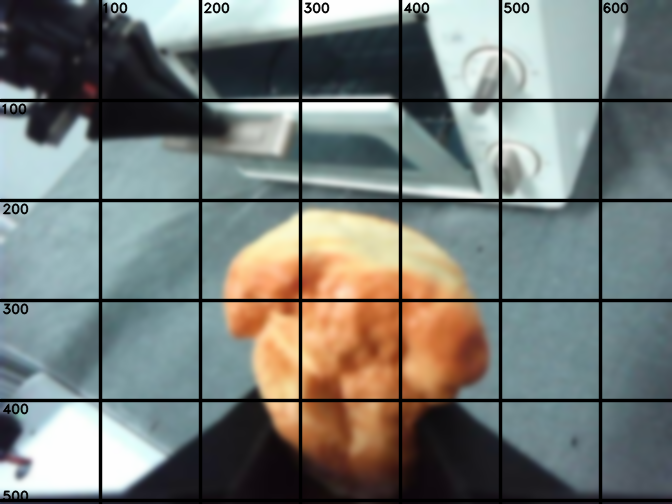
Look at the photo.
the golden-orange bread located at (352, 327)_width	4 cm
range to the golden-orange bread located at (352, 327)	8 cm
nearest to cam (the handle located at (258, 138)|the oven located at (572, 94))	the oven
